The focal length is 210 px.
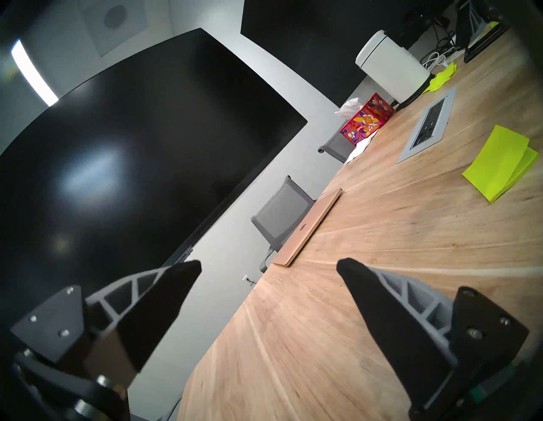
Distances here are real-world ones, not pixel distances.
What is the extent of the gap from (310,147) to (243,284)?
76.86 inches

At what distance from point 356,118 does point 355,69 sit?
50.3 cm

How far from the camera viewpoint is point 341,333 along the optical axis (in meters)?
0.228

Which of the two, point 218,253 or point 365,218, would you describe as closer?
point 365,218

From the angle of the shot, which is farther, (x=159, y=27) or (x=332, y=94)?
(x=159, y=27)

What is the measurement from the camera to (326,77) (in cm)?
131.3

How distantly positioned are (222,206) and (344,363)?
0.893ft

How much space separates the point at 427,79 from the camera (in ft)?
2.063

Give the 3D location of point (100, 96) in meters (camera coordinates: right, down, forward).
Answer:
(-0.299, -0.199, 0.303)

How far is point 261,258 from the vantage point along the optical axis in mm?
2579

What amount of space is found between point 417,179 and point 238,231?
2.368 m

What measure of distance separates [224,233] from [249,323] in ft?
6.871

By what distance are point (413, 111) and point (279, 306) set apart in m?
0.699

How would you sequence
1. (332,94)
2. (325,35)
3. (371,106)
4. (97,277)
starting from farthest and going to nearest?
1. (332,94)
2. (325,35)
3. (371,106)
4. (97,277)

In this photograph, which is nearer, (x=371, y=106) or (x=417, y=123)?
(x=417, y=123)

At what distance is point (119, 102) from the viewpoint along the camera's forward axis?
316mm

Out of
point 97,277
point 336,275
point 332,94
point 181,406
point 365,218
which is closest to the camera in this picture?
point 97,277

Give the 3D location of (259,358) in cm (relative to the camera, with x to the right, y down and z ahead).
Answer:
(-1.8, 26.1, 33.4)

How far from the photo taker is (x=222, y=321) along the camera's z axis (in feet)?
7.646

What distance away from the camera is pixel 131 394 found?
1.667 metres

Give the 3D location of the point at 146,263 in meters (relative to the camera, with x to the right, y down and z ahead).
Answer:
(-0.175, 0.077, 0.276)

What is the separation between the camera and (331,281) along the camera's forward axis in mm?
332

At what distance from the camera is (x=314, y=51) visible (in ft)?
3.951
